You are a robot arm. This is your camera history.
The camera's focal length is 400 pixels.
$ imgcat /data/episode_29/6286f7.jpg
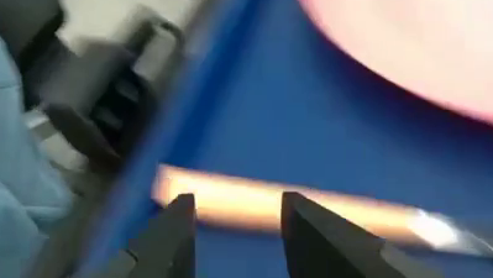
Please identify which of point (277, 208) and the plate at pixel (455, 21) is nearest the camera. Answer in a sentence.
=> Of point (277, 208) and the plate at pixel (455, 21), the one in front from the camera's view is point (277, 208).
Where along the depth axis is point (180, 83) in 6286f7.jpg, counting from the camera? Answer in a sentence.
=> The distance between the lens and point (180, 83) in 6286f7.jpg is 220 mm.
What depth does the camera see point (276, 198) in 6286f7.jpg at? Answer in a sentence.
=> Point (276, 198) in 6286f7.jpg sits 176 mm from the camera.
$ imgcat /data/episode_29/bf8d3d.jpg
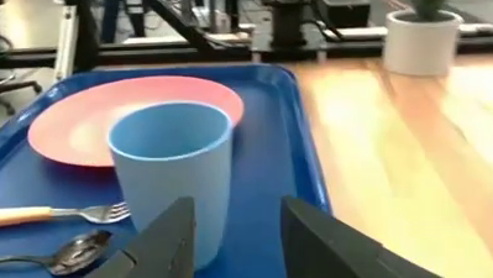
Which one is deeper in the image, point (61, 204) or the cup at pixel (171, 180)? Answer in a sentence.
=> Between point (61, 204) and the cup at pixel (171, 180), the one that lies farther from the camera is point (61, 204).
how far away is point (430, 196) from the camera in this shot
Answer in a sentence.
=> Looking through the camera, point (430, 196) is about 355 mm away.
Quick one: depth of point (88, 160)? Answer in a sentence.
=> Point (88, 160) lies at roughly 398 mm from the camera.
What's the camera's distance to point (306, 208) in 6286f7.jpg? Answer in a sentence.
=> Along the camera's viewing axis, point (306, 208) in 6286f7.jpg is 98 mm out.
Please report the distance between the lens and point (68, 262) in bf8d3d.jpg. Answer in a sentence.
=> From the lens, point (68, 262) in bf8d3d.jpg is about 274 mm away.
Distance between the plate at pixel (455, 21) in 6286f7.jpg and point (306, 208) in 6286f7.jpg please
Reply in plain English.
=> Straight-line distance, the plate at pixel (455, 21) in 6286f7.jpg to point (306, 208) in 6286f7.jpg: 199 mm.
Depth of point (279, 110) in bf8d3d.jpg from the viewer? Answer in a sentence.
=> Along the camera's viewing axis, point (279, 110) in bf8d3d.jpg is 513 mm out.
